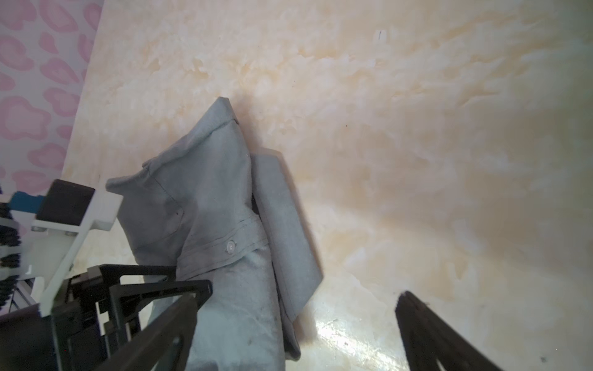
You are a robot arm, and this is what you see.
When pixel (267,129) and pixel (485,155) are compared by distance to the camera, the closer is pixel (485,155).
The camera sees pixel (47,200) at a depth of fifteen centimetres.
The distance from the camera to pixel (195,179) is twenty-six centimetres.
